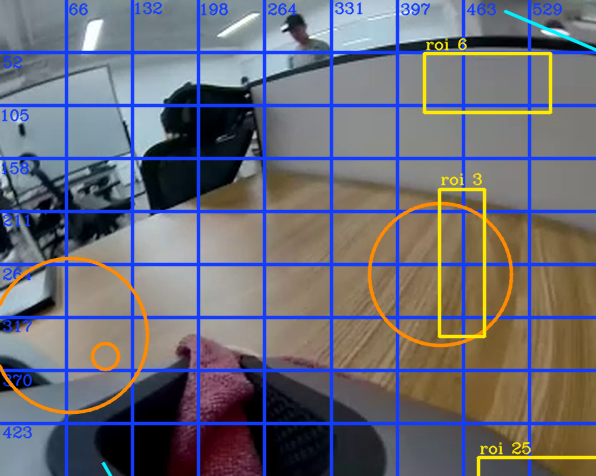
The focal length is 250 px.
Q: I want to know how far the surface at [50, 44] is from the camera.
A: approx. 237.9 cm
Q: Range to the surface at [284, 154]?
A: approx. 65.5 cm
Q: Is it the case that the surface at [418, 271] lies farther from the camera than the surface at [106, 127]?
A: no
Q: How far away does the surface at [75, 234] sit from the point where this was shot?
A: approx. 147.8 cm
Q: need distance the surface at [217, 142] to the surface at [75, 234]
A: approx. 168.0 cm
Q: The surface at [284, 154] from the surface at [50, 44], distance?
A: approx. 555.9 cm
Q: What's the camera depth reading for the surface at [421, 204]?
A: approx. 40.9 cm
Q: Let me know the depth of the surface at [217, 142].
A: approx. 72.9 cm
